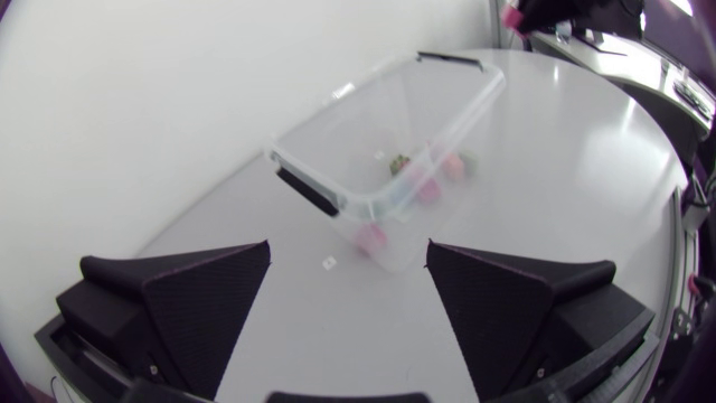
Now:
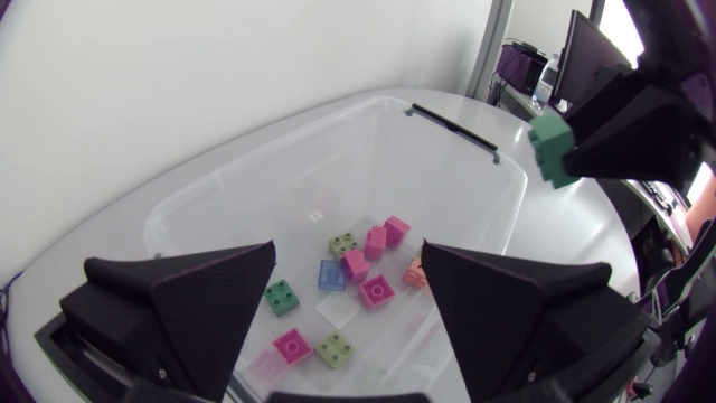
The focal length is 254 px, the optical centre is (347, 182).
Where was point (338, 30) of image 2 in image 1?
[364, 23]
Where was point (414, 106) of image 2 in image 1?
[419, 53]
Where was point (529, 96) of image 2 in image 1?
[554, 35]
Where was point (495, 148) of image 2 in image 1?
[477, 61]
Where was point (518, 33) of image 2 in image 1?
out of view
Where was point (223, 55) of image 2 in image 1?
[282, 63]
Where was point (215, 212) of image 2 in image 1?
[306, 136]
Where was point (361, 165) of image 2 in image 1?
[399, 105]
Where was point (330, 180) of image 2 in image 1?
[378, 116]
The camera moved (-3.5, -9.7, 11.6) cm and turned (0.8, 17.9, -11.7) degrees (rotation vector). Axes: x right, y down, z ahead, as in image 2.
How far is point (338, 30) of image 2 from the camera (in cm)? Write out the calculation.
In image 1: (364, 23)
Lens distortion: too large to triangulate
Estimated depth ≈ 53.0 cm
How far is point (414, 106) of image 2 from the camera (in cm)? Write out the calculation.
In image 1: (419, 53)
Lens distortion: too large to triangulate
Estimated depth ≈ 26.3 cm
